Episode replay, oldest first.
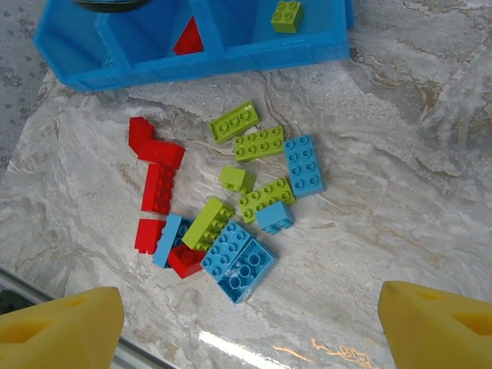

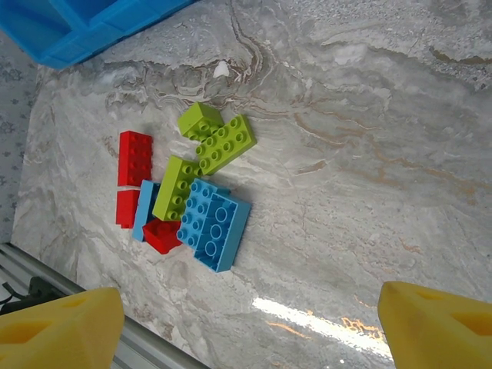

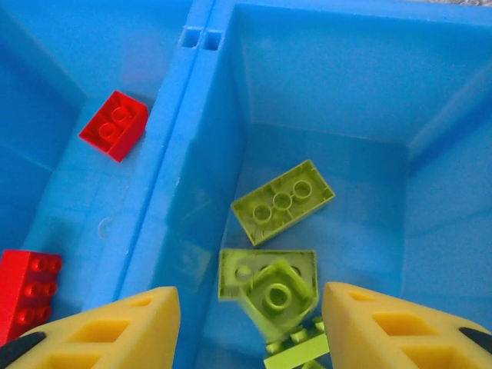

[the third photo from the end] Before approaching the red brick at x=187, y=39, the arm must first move 9 cm to the left and 8 cm up.
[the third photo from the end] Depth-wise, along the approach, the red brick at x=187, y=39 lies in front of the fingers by 42 cm.
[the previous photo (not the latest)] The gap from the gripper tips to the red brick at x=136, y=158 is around 29 cm.
